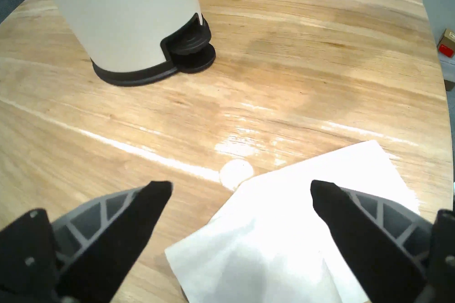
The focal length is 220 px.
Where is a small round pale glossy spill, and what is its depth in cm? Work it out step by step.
Pixel: (237, 171)
Opposite edges: (221, 183), (248, 162)
Span in the image = √((248 − 221)² + (183 − 162)²) = 34 px
True span ≈ 3.3 cm
Distance from the camera = focal length × true span / span in the image = 220 × 3.3 / 34 = 21.4 cm
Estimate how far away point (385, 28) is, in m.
0.32
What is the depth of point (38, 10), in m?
0.47
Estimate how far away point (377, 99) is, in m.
0.25
